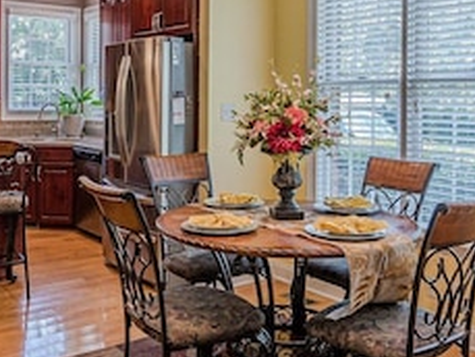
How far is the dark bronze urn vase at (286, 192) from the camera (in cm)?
274.2
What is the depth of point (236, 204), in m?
2.864
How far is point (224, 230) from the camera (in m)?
2.361
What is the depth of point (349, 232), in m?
2.295
